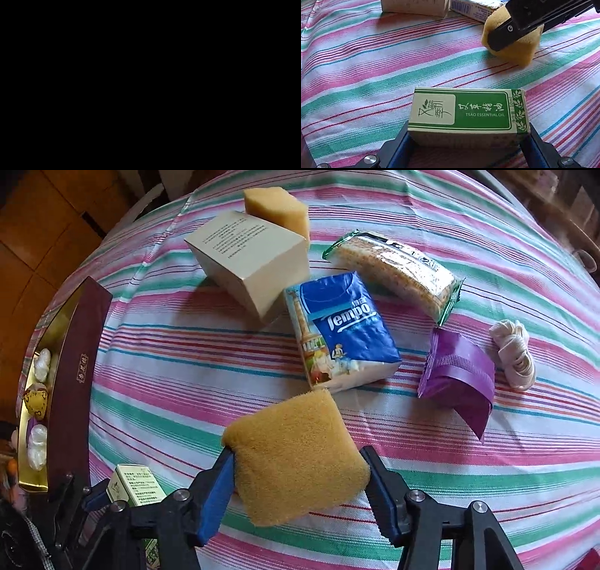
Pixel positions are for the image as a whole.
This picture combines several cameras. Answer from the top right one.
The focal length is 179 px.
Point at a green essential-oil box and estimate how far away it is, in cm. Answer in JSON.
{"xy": [469, 118], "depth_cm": 9.7}
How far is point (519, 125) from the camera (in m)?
0.096
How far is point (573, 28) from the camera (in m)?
0.250
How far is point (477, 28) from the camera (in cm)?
21.5
